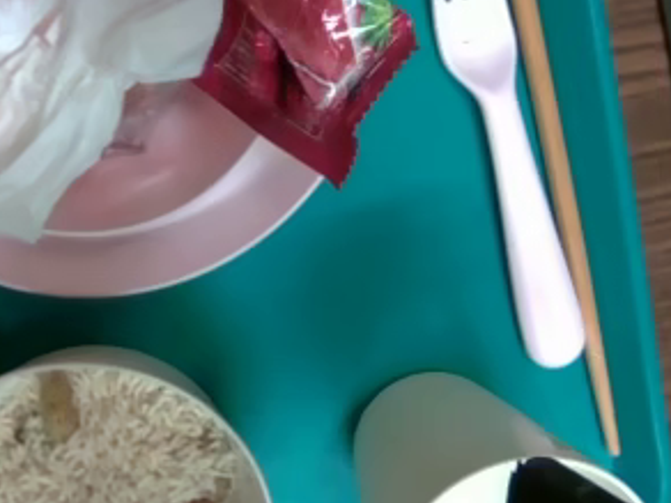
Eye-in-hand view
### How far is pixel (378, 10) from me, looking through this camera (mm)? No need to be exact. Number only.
180

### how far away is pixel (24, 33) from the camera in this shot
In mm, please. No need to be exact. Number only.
179

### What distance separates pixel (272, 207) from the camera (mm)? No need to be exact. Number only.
238

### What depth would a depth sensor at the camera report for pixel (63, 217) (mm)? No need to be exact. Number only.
204

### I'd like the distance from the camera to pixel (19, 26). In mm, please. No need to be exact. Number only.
178

